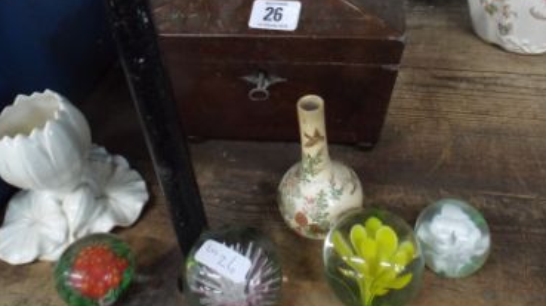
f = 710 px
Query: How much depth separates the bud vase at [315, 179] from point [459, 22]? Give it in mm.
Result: 280
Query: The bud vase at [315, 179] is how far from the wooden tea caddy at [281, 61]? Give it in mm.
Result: 111
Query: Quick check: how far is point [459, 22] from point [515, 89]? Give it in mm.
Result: 145
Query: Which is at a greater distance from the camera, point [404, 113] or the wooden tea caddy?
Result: point [404, 113]
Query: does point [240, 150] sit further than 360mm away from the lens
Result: yes
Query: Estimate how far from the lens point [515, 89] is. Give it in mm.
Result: 782
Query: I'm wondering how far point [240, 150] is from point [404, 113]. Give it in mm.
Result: 181
